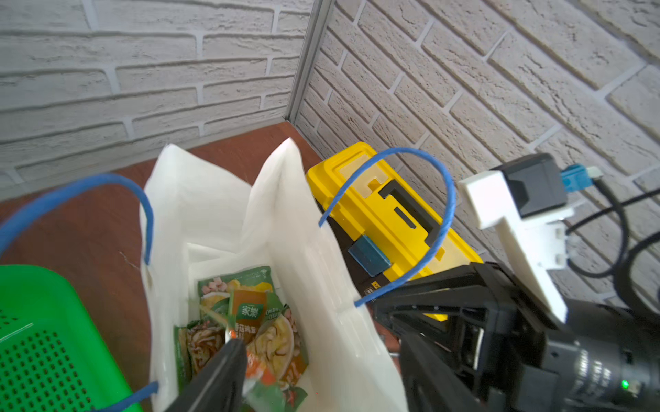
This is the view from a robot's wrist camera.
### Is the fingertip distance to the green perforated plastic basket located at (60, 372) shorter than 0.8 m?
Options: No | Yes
Yes

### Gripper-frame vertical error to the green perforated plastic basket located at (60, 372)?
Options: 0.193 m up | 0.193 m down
0.193 m down

